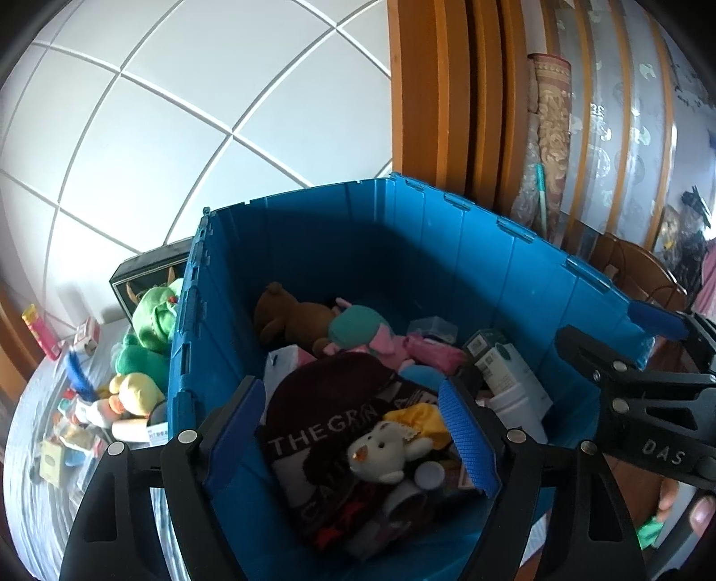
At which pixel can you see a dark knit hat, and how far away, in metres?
[331,402], 0.236 metres

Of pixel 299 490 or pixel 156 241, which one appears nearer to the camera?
pixel 299 490

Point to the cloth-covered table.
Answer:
(45, 514)

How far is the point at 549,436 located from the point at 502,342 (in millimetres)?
160

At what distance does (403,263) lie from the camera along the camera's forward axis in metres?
0.573

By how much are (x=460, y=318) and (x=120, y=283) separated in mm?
789

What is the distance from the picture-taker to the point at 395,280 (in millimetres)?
618

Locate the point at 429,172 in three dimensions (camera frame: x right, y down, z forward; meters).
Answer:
(0.220, -0.378, 0.702)

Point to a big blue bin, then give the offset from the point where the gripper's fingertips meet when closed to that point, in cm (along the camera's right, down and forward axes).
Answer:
(448, 250), offset (15.9, -12.5, 30.5)

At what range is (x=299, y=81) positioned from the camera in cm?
52.9

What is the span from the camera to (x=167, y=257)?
574 mm

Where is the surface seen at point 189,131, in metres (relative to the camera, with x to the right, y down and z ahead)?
(-0.414, -0.440, 0.504)

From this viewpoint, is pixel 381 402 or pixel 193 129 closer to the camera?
pixel 381 402

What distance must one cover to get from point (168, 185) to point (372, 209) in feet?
1.778

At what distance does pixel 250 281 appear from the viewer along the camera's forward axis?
0.532m

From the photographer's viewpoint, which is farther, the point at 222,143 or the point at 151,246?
the point at 151,246

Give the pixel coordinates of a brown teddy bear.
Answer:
[291,315]

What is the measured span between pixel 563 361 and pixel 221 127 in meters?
0.834

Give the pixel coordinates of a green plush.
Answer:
(155,313)

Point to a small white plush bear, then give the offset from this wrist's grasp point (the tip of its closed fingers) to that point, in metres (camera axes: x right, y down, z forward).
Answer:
(381,452), offset (0.023, 0.082, 0.065)

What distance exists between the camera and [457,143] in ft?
2.065

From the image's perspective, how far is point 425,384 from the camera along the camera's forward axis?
0.319m

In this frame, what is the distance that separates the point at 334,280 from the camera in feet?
2.017
